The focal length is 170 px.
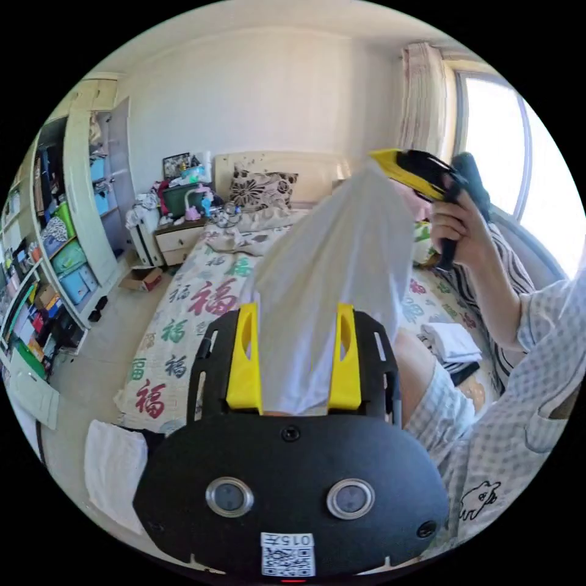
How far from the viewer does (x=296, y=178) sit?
60.63 inches

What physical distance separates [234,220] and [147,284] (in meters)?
1.057

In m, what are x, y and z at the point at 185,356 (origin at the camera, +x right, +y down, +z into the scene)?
(-0.360, 0.191, 0.470)

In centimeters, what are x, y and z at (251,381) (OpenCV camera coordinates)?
(-1.9, 3.6, 6.7)

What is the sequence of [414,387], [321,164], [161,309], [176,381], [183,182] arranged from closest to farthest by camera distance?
[414,387]
[176,381]
[161,309]
[183,182]
[321,164]

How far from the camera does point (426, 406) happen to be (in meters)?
0.265

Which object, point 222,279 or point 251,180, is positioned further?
point 251,180

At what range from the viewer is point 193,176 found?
122.0cm

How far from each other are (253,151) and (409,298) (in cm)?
200.4

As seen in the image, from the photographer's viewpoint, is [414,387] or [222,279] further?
[222,279]

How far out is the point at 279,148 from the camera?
1.440m

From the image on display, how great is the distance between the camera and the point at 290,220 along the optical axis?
4.368ft

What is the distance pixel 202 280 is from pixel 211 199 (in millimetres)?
1172

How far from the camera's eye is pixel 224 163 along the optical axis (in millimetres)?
1416

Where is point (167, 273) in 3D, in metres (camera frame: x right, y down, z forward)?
(-1.412, -0.259, 1.560)

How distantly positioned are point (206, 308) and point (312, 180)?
5.937 feet

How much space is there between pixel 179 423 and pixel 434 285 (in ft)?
4.420

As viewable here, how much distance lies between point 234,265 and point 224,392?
2.870 feet

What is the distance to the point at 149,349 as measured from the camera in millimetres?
471

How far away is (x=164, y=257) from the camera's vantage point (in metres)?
1.441

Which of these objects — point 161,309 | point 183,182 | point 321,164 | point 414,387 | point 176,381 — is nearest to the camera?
point 414,387

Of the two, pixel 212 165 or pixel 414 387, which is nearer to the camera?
pixel 414 387

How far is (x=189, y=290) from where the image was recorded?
2.344 ft
